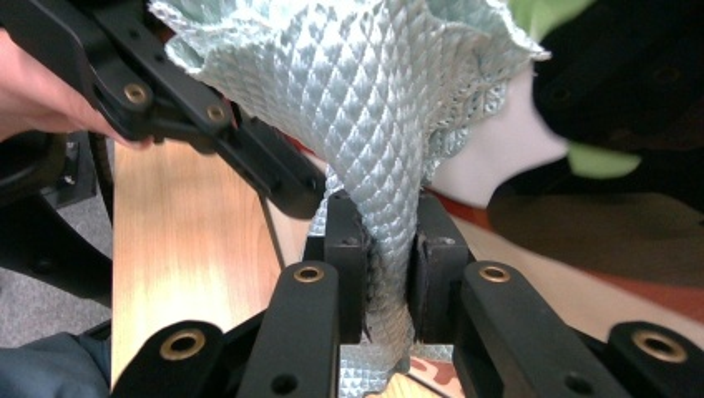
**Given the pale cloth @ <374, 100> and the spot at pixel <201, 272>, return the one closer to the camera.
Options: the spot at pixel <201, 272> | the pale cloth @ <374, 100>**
the pale cloth @ <374, 100>

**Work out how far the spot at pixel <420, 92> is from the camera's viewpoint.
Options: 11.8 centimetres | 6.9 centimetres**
6.9 centimetres

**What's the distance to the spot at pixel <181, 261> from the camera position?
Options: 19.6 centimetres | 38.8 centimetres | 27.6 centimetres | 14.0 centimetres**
27.6 centimetres

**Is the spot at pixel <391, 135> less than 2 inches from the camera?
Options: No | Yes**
No

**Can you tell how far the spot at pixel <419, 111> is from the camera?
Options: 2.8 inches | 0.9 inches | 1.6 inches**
2.8 inches

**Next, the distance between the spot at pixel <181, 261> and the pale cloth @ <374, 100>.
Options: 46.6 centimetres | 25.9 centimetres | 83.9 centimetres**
25.9 centimetres

